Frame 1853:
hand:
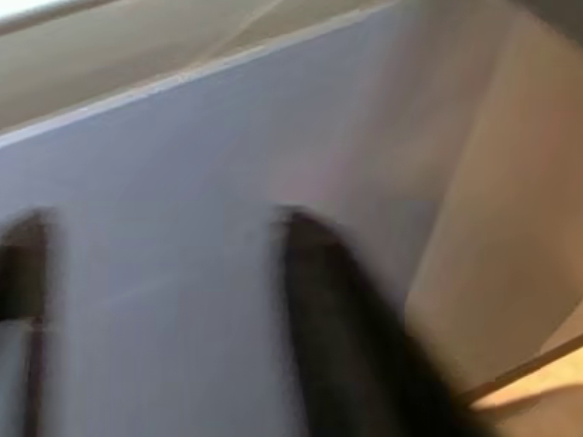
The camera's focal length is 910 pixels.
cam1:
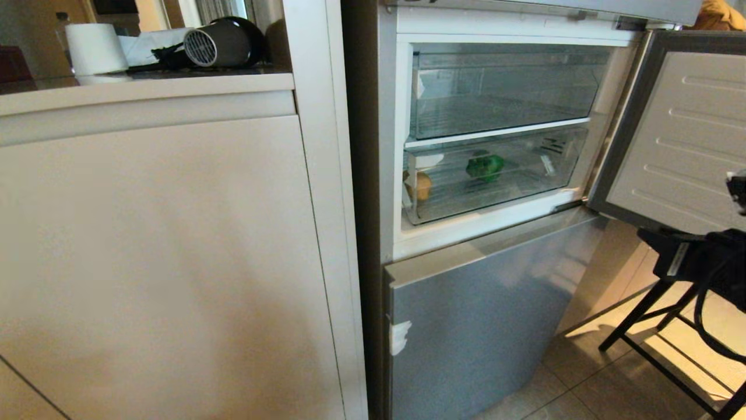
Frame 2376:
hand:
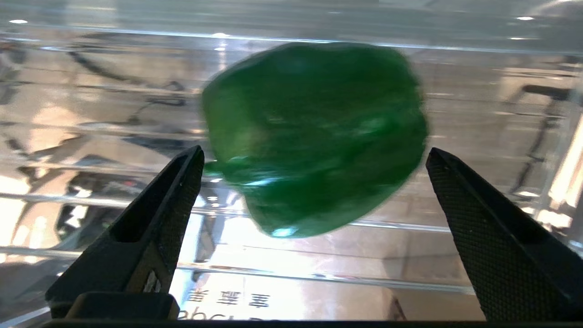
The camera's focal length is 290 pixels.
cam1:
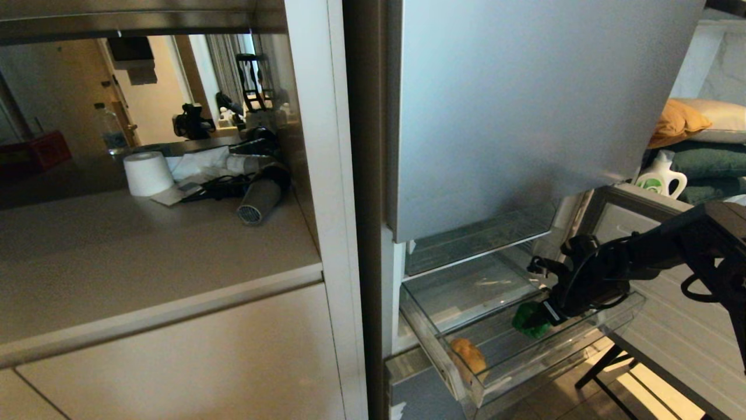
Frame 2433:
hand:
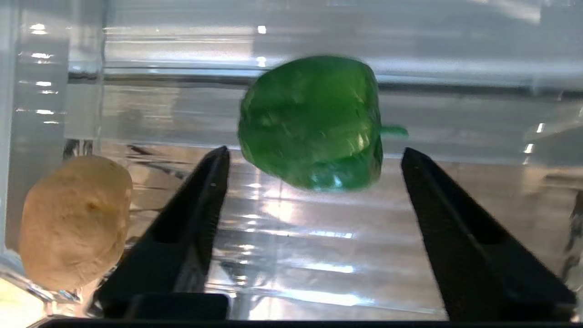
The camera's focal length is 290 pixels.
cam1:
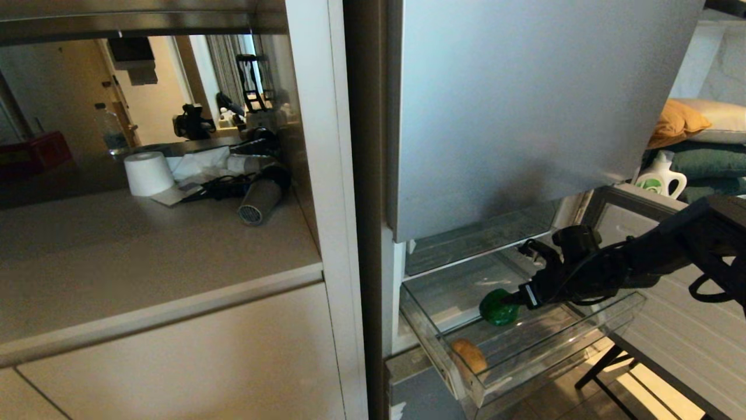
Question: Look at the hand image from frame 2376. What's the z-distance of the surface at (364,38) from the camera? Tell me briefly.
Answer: The depth of the surface at (364,38) is 21.1cm.

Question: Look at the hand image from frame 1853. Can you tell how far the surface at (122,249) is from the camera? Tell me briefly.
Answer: The surface at (122,249) sits 40.2cm from the camera.

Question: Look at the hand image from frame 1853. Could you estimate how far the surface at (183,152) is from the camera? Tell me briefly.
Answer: Looking through the camera, the surface at (183,152) is about 38.5cm away.

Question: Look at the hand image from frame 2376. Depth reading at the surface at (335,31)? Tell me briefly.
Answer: The surface at (335,31) lies at roughly 21.2cm from the camera.

